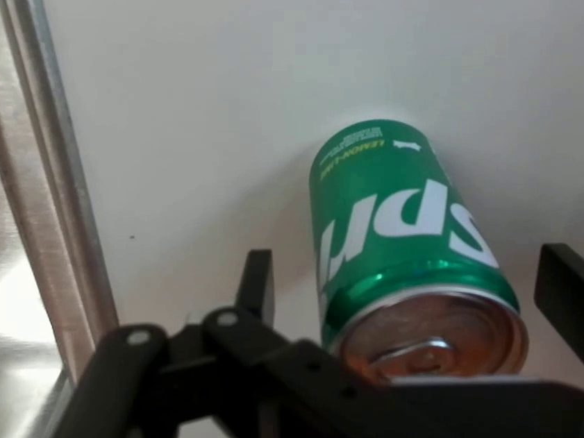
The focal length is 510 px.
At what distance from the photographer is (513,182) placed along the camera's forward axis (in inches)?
8.80

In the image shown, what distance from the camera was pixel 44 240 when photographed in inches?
9.41

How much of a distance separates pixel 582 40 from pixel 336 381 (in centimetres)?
17.2

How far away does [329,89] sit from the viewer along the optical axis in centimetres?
19.9

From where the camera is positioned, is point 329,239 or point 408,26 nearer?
point 329,239

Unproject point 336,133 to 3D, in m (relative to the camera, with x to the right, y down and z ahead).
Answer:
(0.018, -0.035, 0.207)

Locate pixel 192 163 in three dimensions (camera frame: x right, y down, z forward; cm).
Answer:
(-4.2, -2.4, 21.7)

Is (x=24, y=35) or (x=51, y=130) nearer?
(x=24, y=35)

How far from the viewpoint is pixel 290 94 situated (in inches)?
7.88

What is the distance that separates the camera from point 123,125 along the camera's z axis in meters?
0.207

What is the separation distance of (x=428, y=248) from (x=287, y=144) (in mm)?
95

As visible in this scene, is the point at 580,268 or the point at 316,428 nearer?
the point at 316,428

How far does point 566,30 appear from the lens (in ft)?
0.613

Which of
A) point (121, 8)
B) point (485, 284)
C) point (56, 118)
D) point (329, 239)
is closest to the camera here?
point (485, 284)

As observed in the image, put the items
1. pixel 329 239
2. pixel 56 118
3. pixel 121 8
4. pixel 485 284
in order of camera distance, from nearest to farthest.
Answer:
pixel 485 284, pixel 329 239, pixel 121 8, pixel 56 118

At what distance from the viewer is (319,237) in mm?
170

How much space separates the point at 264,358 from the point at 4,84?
16.4cm

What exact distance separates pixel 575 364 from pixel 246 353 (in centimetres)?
27.2

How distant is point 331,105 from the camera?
20.3cm

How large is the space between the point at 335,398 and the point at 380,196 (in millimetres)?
85

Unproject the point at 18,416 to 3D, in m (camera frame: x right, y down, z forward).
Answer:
(-0.185, 0.134, 0.353)

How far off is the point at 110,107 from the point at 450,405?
16.9 cm

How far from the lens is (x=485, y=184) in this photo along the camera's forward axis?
224 mm
